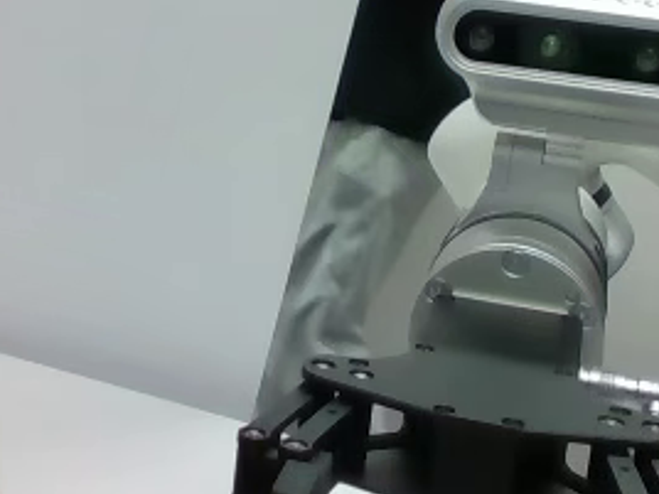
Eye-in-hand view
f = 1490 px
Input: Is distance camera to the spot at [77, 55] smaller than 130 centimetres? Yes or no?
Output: yes
